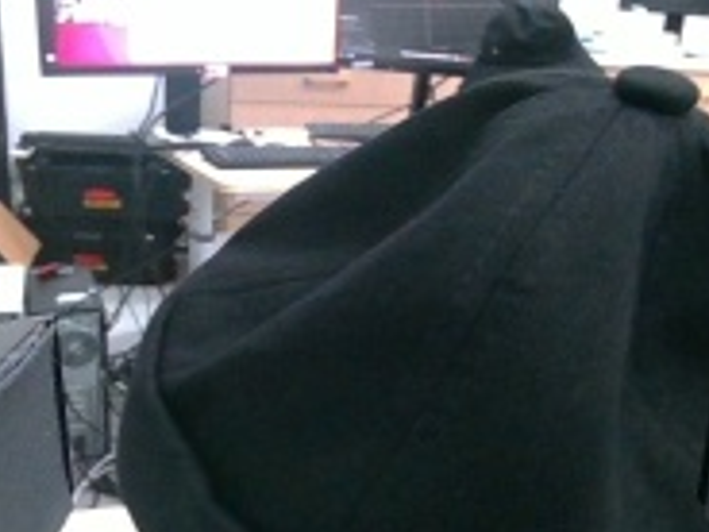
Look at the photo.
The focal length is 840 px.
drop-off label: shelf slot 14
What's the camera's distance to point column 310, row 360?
0.156 m

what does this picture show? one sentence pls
A close-up of a black cap in front of a cluttered workspace with computer screens and black cases.

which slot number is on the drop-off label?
Slot 14

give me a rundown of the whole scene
A black fabric cap with a button on top fills most of the view, close to the camera. Behind it is an office-like area with monitors and a keyboard on a light desk. On the left there are black cases with red-orange labels and some loose cables.

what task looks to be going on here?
Something seems to be holding up or handling a piece of dark headwear close to the camera, though the exact task isn't clear.

